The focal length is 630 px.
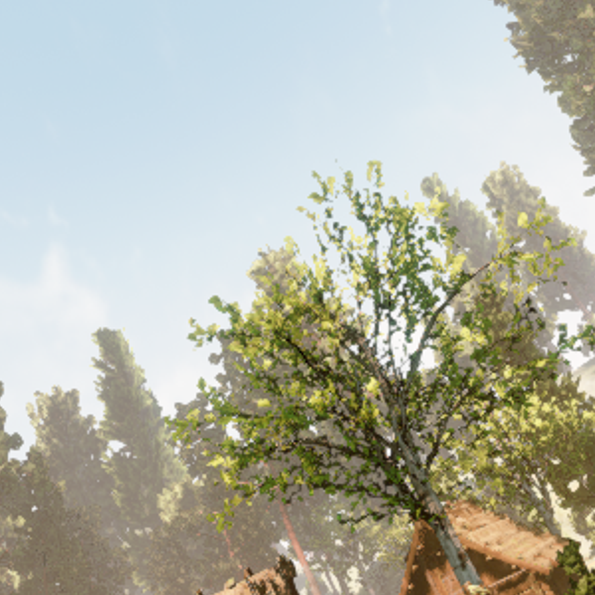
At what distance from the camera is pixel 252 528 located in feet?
251

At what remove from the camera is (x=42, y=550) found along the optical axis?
71.8 m

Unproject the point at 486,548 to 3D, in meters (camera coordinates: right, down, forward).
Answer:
(9.04, 11.93, 30.25)

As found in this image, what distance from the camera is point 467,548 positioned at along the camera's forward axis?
30817mm

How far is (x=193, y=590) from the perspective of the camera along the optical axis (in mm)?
77096

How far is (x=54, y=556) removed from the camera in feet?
230

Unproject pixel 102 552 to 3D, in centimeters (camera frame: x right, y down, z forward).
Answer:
(-2391, 3124, 7878)

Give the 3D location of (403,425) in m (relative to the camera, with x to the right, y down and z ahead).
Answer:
(3.33, 3.99, 19.83)

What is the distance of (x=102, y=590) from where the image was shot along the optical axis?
73161mm

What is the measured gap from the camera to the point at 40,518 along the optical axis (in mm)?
75044

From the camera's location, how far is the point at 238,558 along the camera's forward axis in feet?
259

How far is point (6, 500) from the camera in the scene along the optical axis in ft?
258
